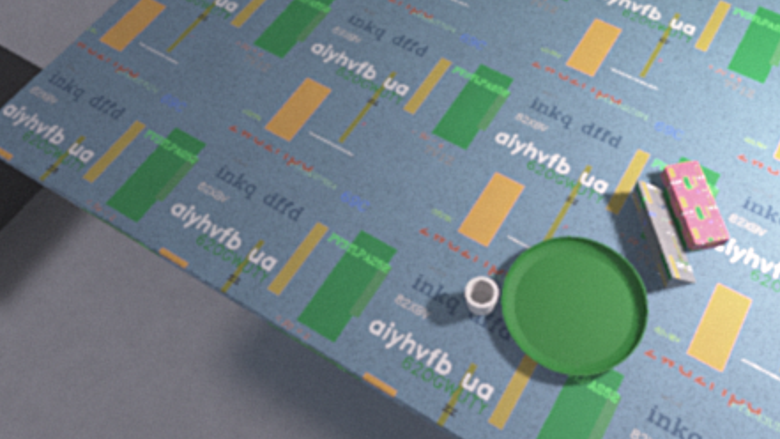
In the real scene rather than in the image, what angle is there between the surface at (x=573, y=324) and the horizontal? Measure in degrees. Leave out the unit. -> 0
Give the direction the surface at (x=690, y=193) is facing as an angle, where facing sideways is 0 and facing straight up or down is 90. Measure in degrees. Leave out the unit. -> 90
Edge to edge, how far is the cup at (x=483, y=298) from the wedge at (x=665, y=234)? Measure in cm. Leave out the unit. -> 24
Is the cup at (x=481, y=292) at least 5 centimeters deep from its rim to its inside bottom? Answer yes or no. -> No
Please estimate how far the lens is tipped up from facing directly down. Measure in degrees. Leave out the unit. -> 27
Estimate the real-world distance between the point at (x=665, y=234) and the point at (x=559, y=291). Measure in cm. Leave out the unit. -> 18
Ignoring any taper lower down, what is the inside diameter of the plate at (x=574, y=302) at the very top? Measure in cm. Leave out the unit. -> 20
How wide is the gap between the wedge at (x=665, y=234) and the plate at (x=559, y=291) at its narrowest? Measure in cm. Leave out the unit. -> 3
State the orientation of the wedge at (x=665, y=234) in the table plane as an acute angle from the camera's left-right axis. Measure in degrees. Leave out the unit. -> 81
